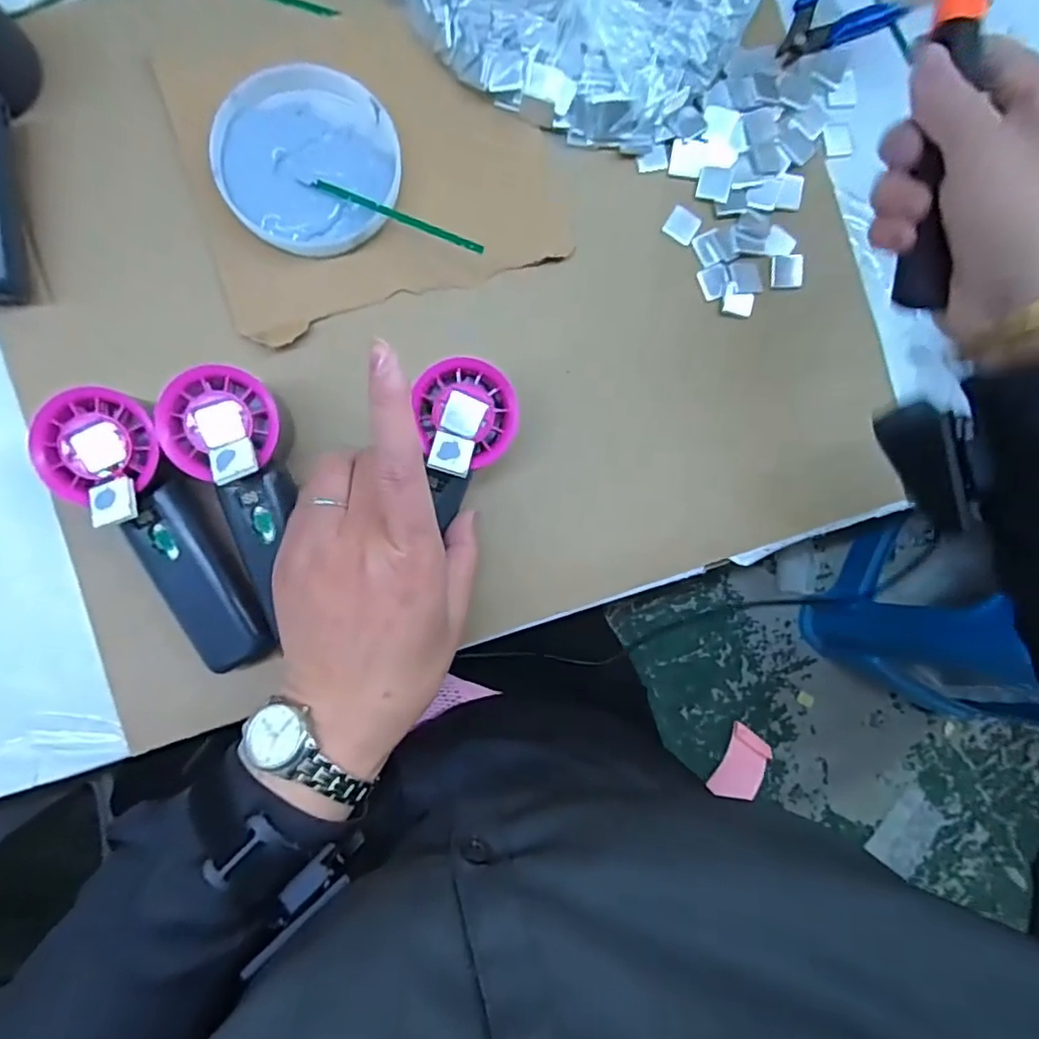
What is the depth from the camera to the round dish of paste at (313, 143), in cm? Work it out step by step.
Edges: (304, 63), (304, 257)
True size across the view ≈ 11.0 cm
Size in pixels = 257 - 63 = 194 px
Focal length ≈ 630 px
Depth = focal length · true size / size in pixels = 630 · 11.0 / 194 = 35.7 cm
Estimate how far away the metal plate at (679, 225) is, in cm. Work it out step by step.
Edges: (691, 211), (673, 240)
True size across the view ≈ 2.1 cm
Size in pixels = √((691 - 673)² + (240 - 211)²) = 34 px
Depth = focal length · true size / size in pixels = 630 · 2.1 / 34 = 38.9 cm
